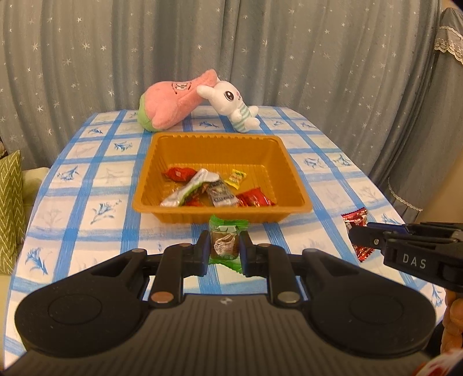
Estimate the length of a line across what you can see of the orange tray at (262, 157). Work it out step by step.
Real span ≈ 27.1 cm
Edges: (139, 177), (299, 177)
Span in pixels = 299 - 139 = 160 px
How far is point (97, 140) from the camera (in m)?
0.517
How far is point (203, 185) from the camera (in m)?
0.376
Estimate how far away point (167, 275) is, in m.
0.072
